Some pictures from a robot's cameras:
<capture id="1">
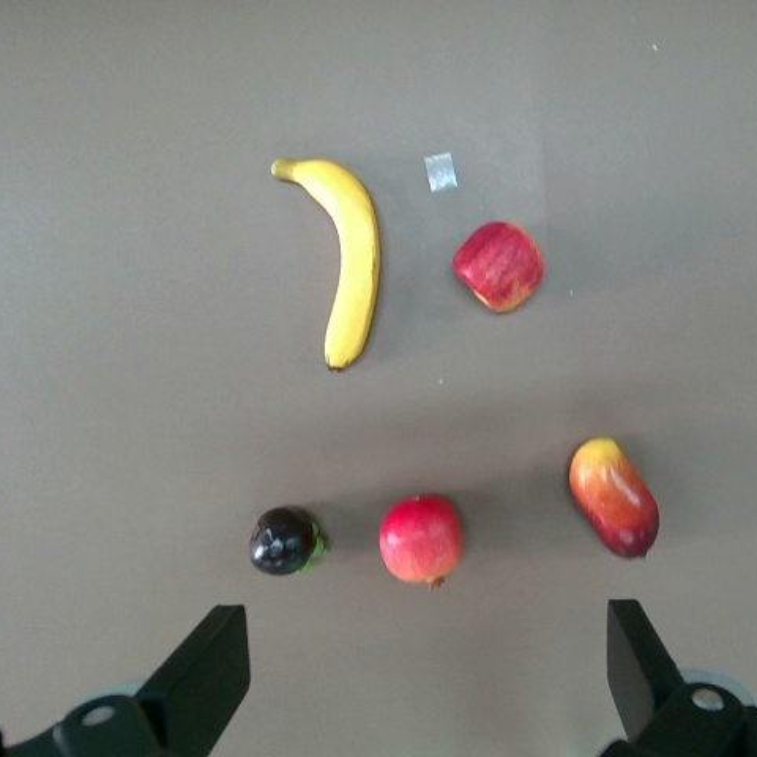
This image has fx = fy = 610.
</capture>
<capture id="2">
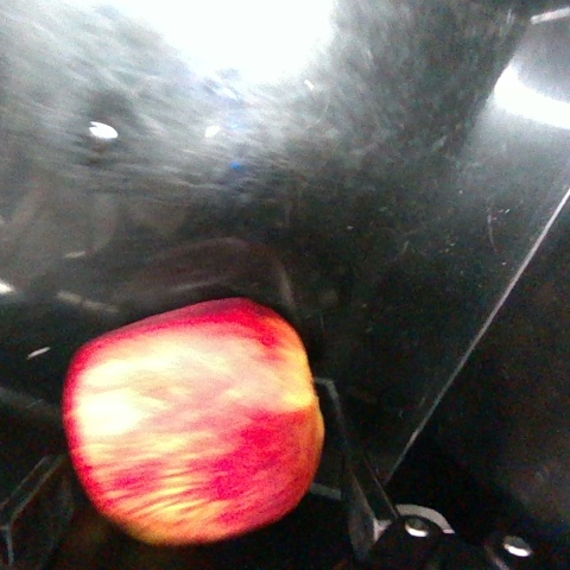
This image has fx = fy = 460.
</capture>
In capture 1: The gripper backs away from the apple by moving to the left.
